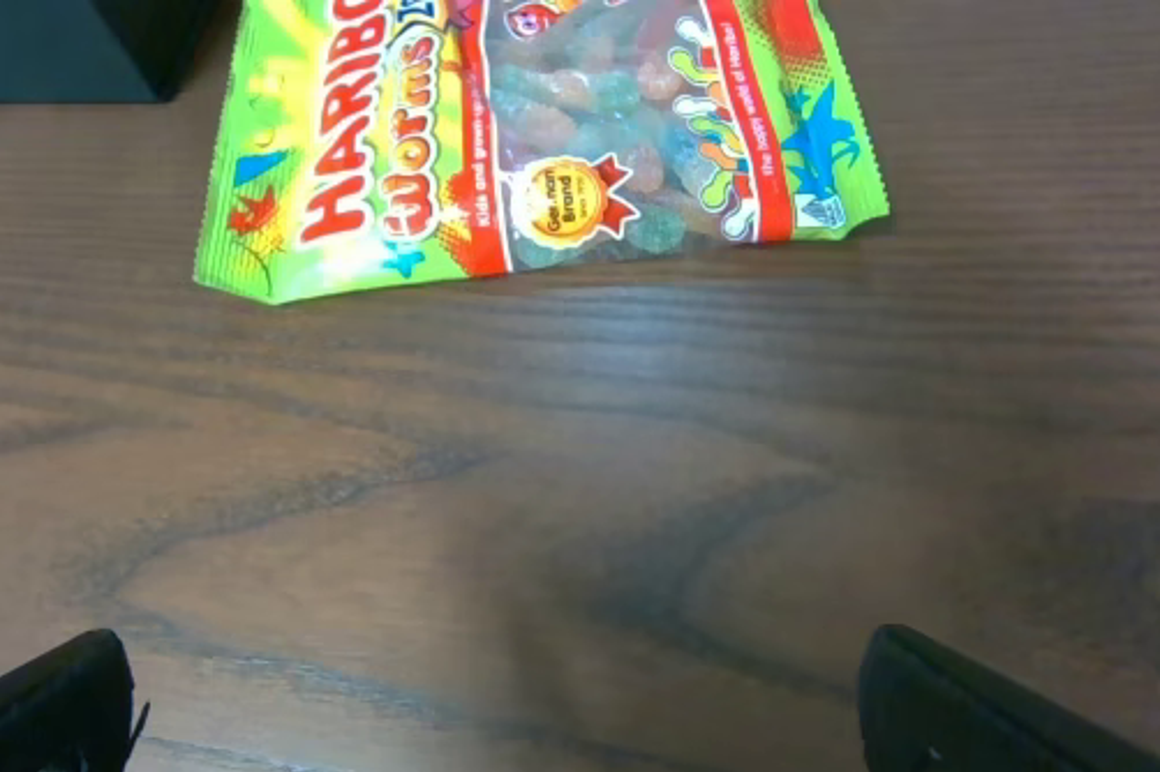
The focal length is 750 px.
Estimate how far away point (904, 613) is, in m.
0.16
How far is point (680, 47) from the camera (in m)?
0.21
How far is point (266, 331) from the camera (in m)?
0.22
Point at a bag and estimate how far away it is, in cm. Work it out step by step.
Position in the image: (467, 137)
Endpoints: (216, 151), (872, 151)
Size in pixels = 872 - 216 = 656 px
Physical size ≈ 19.0 cm
Depth = focal length * physical size / size in pixels = 750 * 19.0 / 656 = 21.7 cm
